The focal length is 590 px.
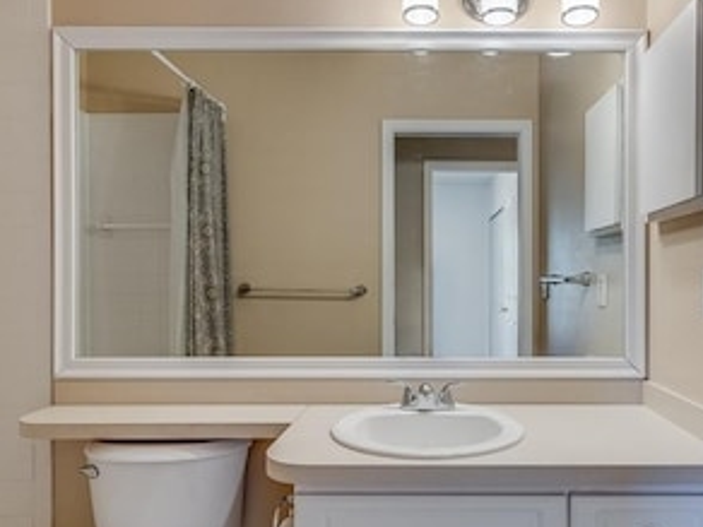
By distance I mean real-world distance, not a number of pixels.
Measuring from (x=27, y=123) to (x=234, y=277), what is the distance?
72cm

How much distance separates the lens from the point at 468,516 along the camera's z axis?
1101 millimetres

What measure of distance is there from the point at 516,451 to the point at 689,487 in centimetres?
34

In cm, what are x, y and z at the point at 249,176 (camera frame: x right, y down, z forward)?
(-28, -25, 179)

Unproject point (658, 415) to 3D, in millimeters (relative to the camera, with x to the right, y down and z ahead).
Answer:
(815, 401, 1449)

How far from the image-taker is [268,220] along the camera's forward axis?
1782mm

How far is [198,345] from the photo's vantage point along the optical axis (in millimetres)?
1801

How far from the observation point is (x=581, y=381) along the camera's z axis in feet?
5.29

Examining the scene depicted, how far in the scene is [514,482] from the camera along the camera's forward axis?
1.08m

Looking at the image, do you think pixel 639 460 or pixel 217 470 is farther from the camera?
pixel 217 470

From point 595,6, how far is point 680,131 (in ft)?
1.80

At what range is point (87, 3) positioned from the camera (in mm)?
1850

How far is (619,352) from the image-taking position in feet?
5.29

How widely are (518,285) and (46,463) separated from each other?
4.78 feet

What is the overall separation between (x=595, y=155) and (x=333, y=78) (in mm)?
792

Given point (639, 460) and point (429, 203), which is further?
point (429, 203)

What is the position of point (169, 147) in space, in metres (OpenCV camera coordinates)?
(-0.51, -0.33, 1.84)

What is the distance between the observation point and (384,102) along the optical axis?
1747 mm

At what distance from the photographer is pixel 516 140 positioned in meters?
1.69

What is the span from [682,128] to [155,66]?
4.74 feet
